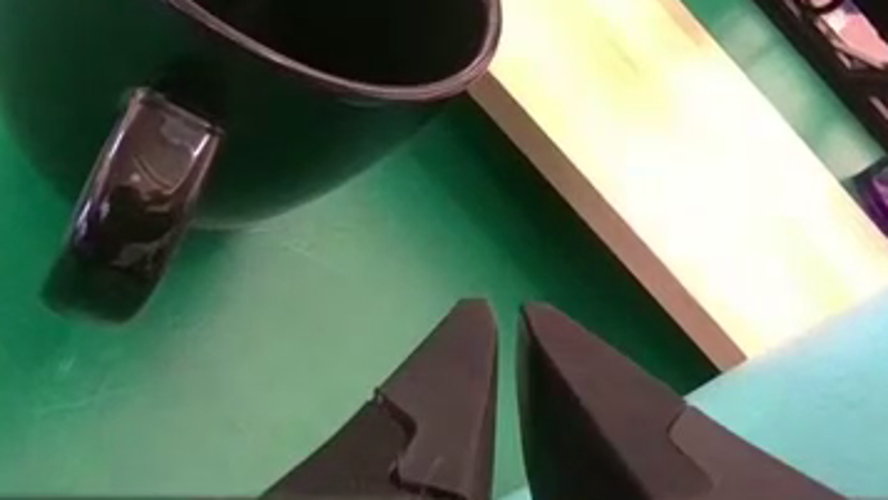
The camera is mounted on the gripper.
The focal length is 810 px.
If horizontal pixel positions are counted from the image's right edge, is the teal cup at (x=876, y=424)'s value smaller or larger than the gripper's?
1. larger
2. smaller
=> 2
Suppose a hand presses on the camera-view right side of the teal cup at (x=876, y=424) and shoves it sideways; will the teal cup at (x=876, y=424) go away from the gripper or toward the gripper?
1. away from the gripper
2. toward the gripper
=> 2
